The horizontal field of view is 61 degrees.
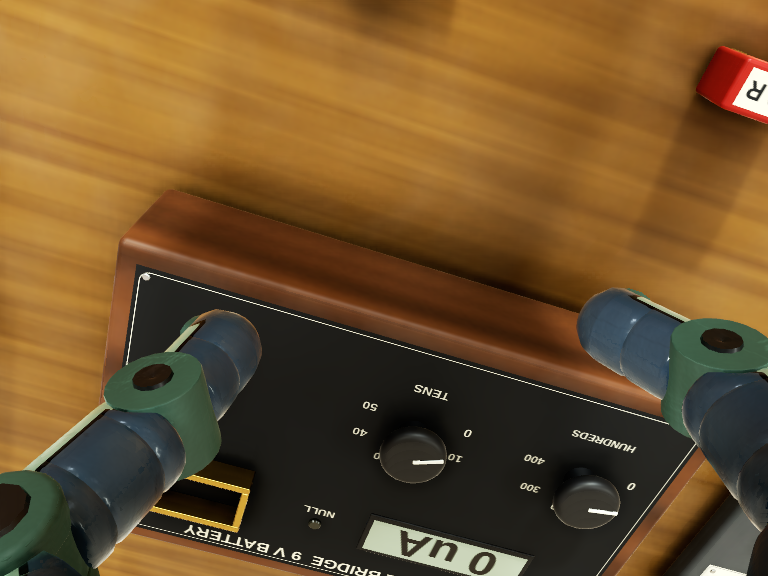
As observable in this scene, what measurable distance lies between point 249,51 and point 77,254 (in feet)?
0.51

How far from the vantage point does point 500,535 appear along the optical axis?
0.36m

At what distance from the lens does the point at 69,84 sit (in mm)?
319

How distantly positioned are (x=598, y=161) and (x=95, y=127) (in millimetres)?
253

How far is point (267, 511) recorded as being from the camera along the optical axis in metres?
0.36

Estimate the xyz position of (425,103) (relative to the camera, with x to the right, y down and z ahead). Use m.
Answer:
(0.020, -0.089, 0.315)

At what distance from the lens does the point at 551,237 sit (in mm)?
346

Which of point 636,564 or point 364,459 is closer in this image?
point 364,459

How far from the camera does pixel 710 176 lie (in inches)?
12.83

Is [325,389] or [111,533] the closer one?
[111,533]

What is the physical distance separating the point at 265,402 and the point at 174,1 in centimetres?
19.2

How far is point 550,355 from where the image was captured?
1.014 feet

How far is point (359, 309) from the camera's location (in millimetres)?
293

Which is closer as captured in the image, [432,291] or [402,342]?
[402,342]

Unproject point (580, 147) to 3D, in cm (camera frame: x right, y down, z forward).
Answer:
(9.7, -6.9, 32.2)

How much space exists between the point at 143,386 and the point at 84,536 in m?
0.02

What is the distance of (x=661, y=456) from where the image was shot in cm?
32.5

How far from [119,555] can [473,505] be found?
29.7cm

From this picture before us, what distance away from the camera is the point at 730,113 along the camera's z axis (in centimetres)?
31.0

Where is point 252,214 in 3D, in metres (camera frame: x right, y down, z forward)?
(-0.068, -0.038, 0.337)

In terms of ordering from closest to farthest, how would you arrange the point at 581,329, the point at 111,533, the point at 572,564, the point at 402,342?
the point at 111,533 → the point at 581,329 → the point at 402,342 → the point at 572,564

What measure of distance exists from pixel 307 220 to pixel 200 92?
8.2cm

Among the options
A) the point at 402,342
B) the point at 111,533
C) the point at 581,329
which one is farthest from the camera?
the point at 402,342
